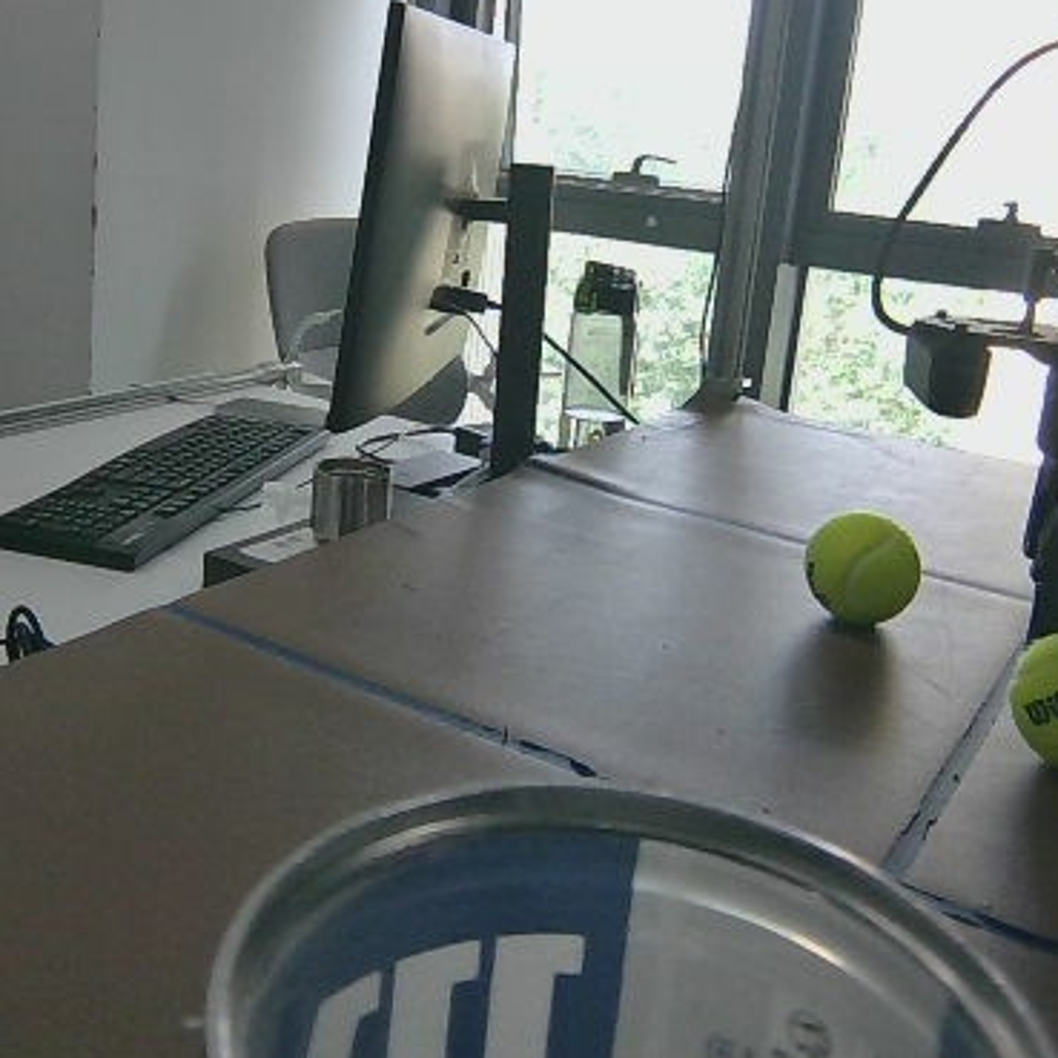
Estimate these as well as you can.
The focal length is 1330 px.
Q: How broad is the fuzzy neon yellow-green tennis ball @ x=861, y=554? Roughly is fine. Say it as you would aloud.
A: Six centimetres.
Q: Could you figure out which of the fuzzy neon yellow-green tennis ball @ x=861, y=554 and the keyboard is farther away?
A: The keyboard.
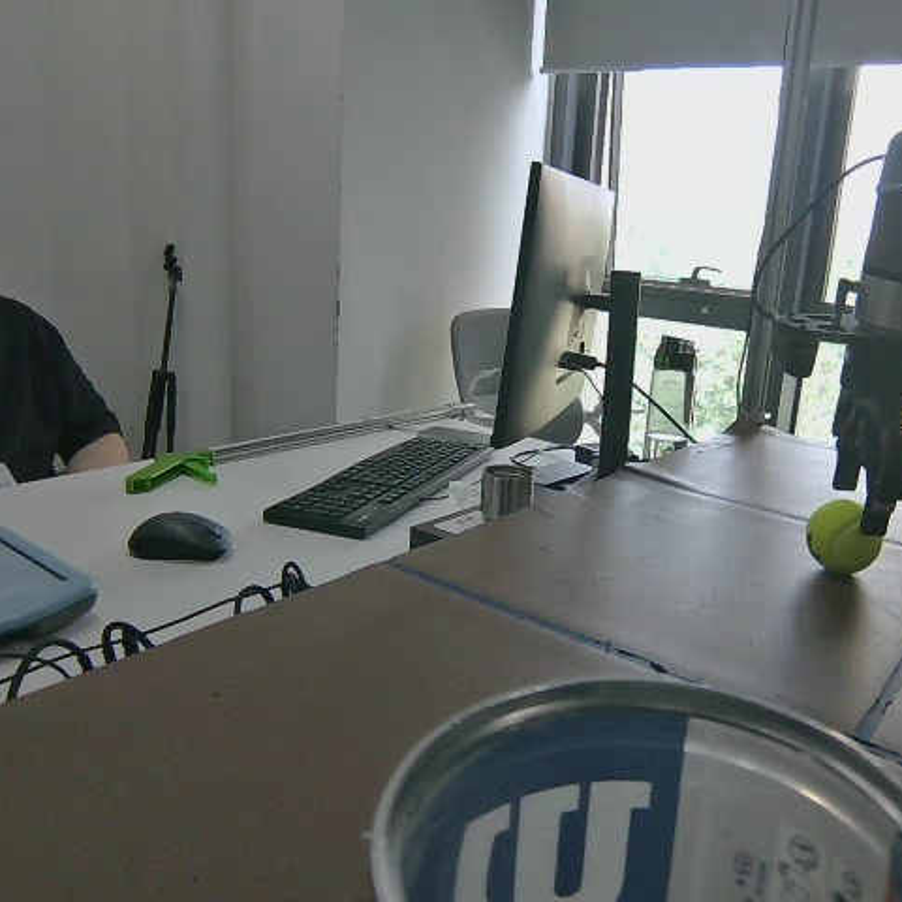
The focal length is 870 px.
Q: How broad is the mouse? Roughly is fine. Say it as you would aloud.
A: Five centimetres.
Q: Could you figure out which of the keyboard and the fuzzy neon yellow-green tennis ball is farther away?
A: The keyboard.
